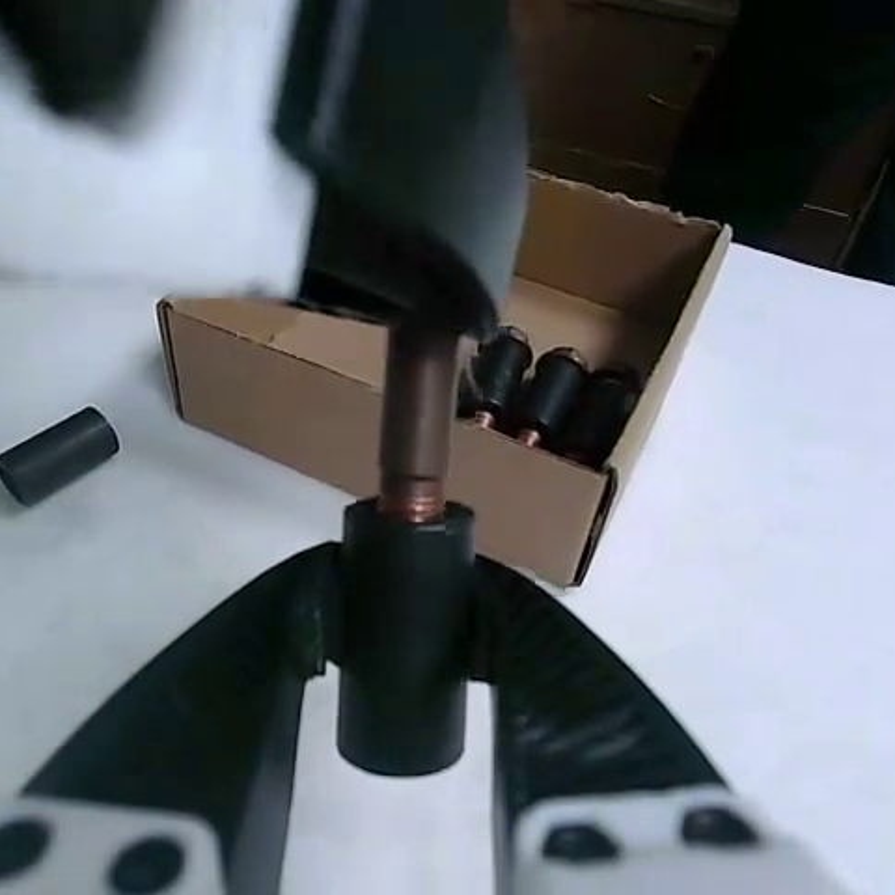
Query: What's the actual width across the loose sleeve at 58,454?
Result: 0.019 metres
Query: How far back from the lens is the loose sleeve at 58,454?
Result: 0.269 metres
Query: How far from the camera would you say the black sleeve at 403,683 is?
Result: 0.125 metres
